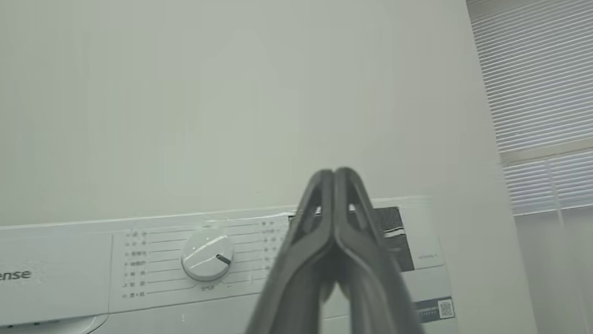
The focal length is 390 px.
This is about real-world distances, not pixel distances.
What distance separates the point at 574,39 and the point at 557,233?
37.18 inches

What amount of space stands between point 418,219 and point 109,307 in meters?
0.373

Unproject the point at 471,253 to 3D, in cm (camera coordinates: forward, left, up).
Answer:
(114.9, -53.3, -26.7)

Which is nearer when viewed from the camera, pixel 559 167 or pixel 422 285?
pixel 422 285

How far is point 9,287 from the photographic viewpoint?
0.425 m

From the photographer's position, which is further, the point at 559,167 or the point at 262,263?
the point at 559,167

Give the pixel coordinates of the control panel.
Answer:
(208,256)

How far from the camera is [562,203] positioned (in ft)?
5.526

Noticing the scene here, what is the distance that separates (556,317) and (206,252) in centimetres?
183.7

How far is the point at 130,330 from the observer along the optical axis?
432 millimetres

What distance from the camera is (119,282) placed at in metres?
0.445

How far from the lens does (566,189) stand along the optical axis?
1680mm

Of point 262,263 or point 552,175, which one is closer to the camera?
point 262,263

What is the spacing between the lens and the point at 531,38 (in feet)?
5.935

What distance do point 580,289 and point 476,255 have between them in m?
0.890

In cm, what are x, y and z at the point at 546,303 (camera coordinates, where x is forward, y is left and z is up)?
(167.3, -114.4, -63.6)

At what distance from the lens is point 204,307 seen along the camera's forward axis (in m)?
0.450

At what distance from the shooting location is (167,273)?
0.457 meters
